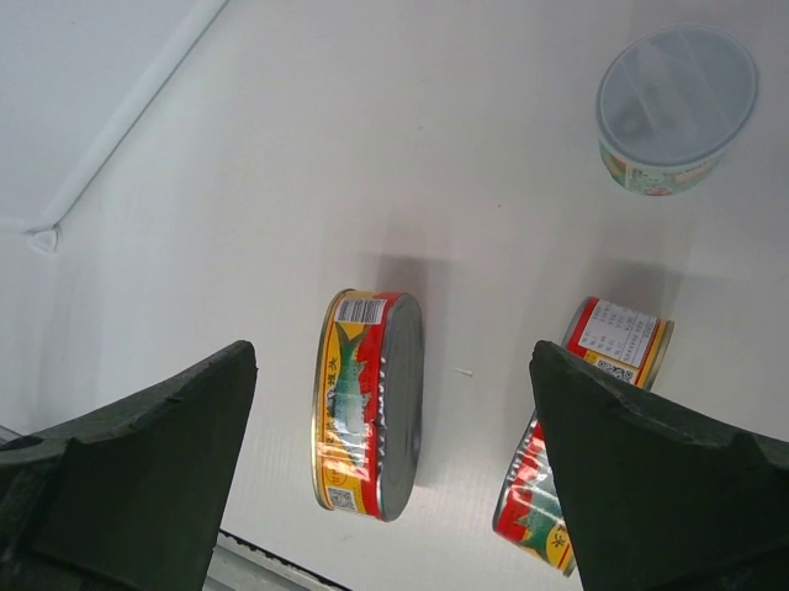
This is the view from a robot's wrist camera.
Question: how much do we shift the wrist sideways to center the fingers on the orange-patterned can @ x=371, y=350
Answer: Left 1.3 centimeters

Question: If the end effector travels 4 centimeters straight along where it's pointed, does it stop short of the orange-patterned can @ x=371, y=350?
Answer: Yes

